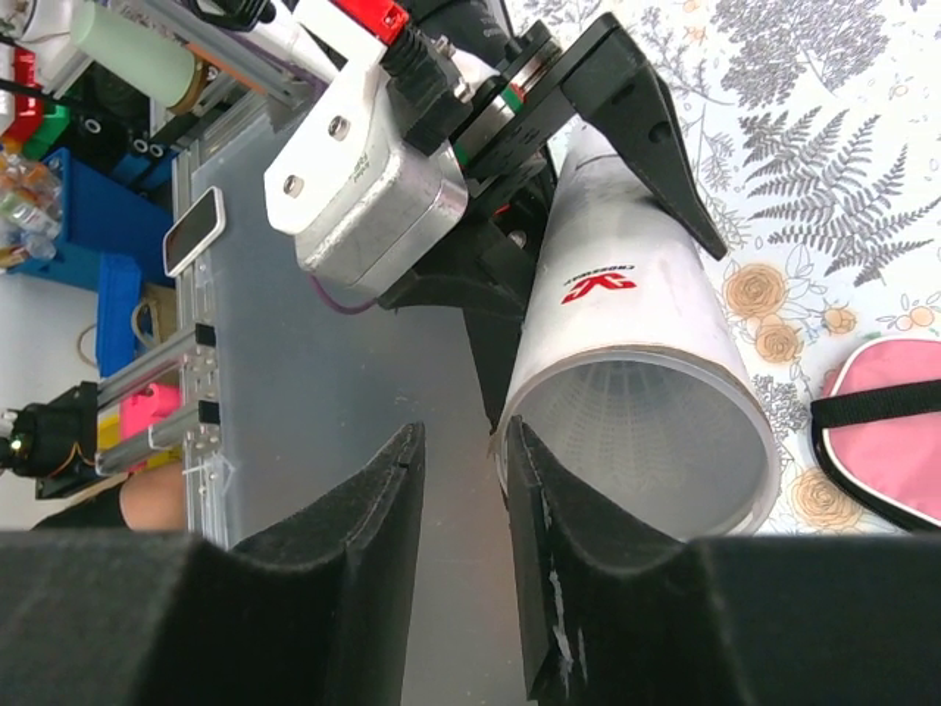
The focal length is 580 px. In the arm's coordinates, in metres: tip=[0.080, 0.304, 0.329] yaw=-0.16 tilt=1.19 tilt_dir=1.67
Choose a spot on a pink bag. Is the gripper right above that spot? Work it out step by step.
Pink bag: pixel (877, 412)
Where the gripper would land: (712, 478)
Error right in the picture ≈ 0.101 m
Error up in the picture ≈ 0.034 m
Picture right, in the arm's axes = (cos(yaw), sin(yaw)) = (cos(-0.16), sin(-0.16)) = (0.987, -0.159)
Picture up, in the arm's axes = (-sin(yaw), cos(yaw)) = (0.159, 0.987)
Move = error right × picture right + error up × picture up = 0.101 × (0.987, -0.159) + 0.034 × (0.159, 0.987) = (0.105, 0.017) m
Target = tip + move = (0.080, 0.304) + (0.105, 0.017) = (0.185, 0.321) m
Length of the move = √(0.105² + 0.017²) = 0.106 m
Lined up (within 0.02 m)? 0.106 ≥ 0.02, so no
